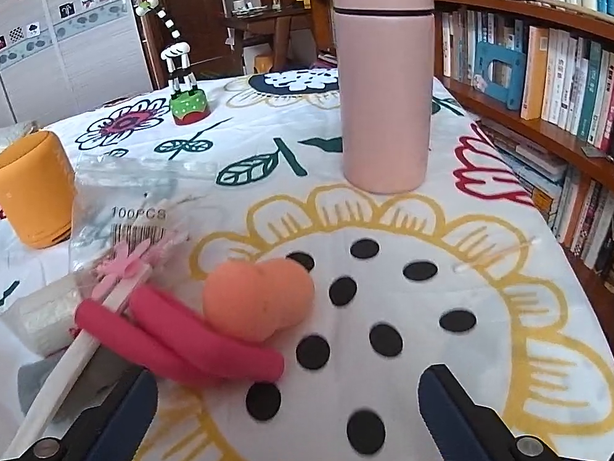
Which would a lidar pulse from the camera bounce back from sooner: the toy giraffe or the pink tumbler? The pink tumbler.
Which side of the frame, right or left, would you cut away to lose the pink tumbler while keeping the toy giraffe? Right.
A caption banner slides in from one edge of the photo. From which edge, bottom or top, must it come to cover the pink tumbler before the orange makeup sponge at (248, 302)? Top.
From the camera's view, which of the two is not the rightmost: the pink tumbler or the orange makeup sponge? The orange makeup sponge.
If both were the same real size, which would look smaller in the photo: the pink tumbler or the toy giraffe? The toy giraffe.
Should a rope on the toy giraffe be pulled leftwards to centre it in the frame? No.
